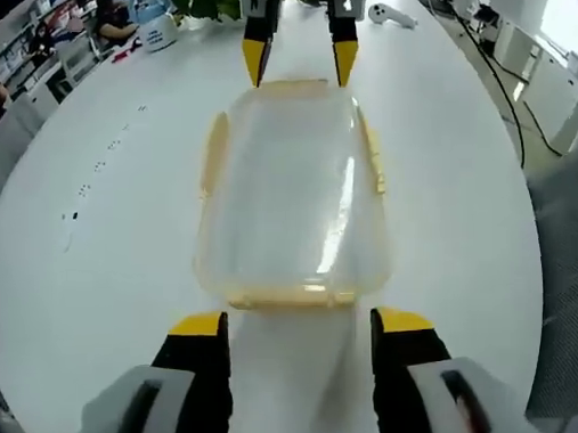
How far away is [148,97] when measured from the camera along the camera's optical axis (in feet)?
1.123

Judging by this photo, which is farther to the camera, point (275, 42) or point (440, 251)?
point (275, 42)

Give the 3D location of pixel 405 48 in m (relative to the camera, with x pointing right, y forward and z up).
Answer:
(0.239, 0.368, 0.346)

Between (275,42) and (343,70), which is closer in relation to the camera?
(343,70)

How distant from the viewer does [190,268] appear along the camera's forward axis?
0.651 feet

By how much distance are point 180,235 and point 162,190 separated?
0.064 m

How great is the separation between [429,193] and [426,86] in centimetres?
21.9

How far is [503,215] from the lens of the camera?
0.192 metres

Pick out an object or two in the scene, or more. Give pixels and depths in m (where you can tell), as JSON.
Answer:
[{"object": "white table", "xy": [100, 260], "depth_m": 0.206}, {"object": "clear plastic food container", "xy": [293, 195]}]

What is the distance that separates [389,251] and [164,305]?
20.1 centimetres

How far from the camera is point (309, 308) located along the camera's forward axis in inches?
6.99

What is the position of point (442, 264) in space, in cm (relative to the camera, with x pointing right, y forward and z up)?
(13.6, 18.1, -4.5)

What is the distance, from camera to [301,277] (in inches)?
7.14

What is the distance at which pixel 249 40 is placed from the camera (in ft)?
0.561

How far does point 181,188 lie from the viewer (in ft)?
0.784

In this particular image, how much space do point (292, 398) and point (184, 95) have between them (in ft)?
1.356

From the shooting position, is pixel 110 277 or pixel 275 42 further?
pixel 275 42

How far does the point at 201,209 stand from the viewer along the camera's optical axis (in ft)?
0.737
